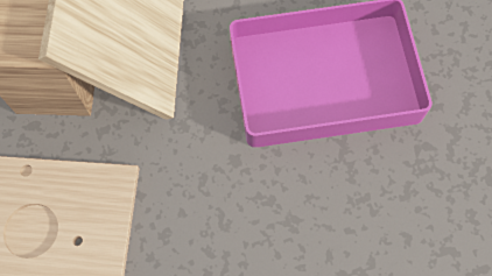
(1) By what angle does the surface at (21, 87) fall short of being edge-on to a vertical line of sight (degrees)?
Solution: around 0 degrees
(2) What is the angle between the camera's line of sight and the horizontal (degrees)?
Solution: around 70 degrees
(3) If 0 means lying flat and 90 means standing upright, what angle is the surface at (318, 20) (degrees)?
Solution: around 88 degrees
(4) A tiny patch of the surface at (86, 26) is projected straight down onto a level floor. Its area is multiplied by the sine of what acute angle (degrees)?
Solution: around 36 degrees
